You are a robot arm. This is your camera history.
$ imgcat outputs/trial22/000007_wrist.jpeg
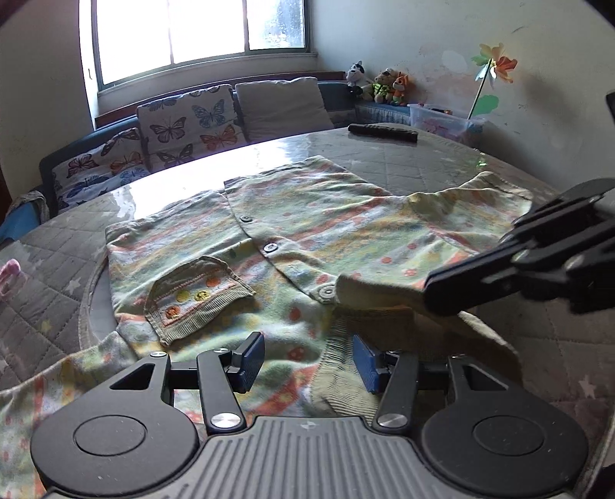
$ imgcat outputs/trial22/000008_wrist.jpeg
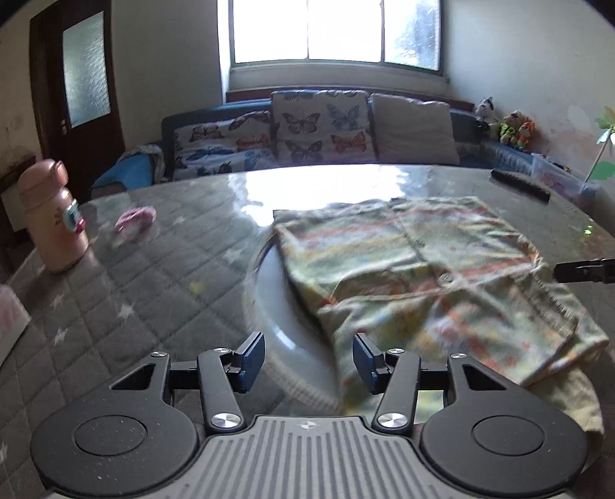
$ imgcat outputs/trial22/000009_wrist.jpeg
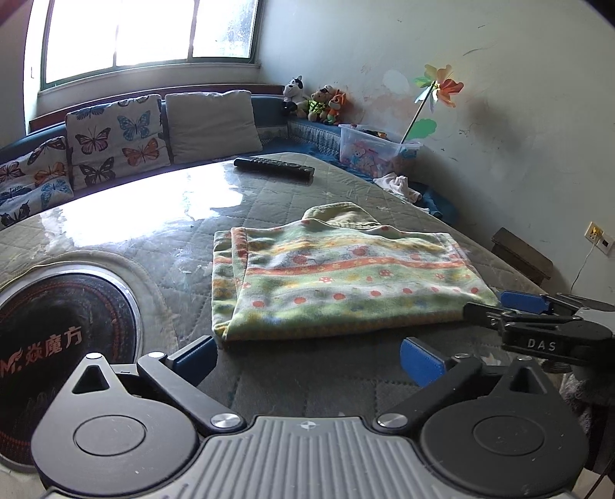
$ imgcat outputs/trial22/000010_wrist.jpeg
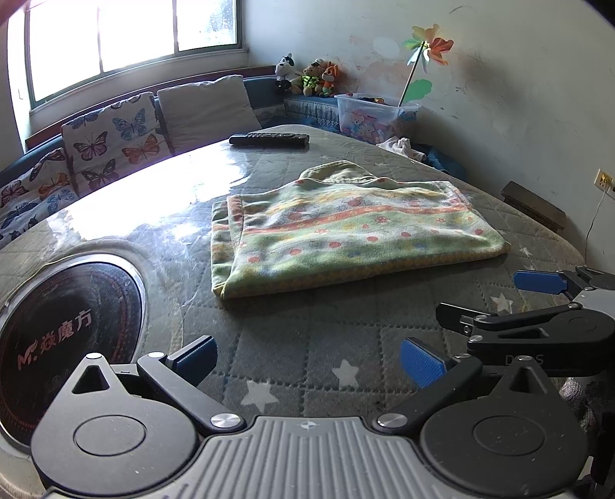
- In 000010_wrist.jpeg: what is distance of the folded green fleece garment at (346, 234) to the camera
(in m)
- Looking through the camera, the folded green fleece garment at (346, 234) is about 0.268 meters away.
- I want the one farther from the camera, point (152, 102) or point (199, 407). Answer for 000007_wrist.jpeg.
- Seen from the camera, of point (152, 102) and point (199, 407) the further one is point (152, 102).
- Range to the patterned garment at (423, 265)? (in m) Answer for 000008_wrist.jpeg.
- The camera's distance to the patterned garment at (423, 265) comes out to 0.284 meters.
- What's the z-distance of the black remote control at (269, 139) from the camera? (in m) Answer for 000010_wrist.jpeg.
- In camera coordinates, the black remote control at (269, 139) has a depth of 0.526 meters.
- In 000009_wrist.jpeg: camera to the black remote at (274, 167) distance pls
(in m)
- The black remote at (274, 167) has a depth from the camera of 0.540 meters.
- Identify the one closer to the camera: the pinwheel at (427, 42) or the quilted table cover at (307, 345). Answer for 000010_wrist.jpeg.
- Of the pinwheel at (427, 42) and the quilted table cover at (307, 345), nearest the camera position is the quilted table cover.
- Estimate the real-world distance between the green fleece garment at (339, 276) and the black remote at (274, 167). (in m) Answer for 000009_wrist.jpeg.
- The direct distance between the green fleece garment at (339, 276) and the black remote at (274, 167) works out to 0.347 meters.
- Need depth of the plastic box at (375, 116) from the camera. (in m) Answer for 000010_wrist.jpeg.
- The estimated depth of the plastic box at (375, 116) from the camera is 1.354 meters.
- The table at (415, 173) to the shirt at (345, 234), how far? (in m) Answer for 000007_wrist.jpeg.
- The distance from the table at (415, 173) to the shirt at (345, 234) is 0.224 meters.
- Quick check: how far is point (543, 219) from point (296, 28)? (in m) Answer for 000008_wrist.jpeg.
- The distance from point (543, 219) to point (296, 28) is 2.657 meters.
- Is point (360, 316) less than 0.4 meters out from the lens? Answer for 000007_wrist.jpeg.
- yes
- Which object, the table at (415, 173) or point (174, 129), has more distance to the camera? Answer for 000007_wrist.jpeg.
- Checking the table at (415, 173) against point (174, 129), the farther from the camera turns out to be point (174, 129).
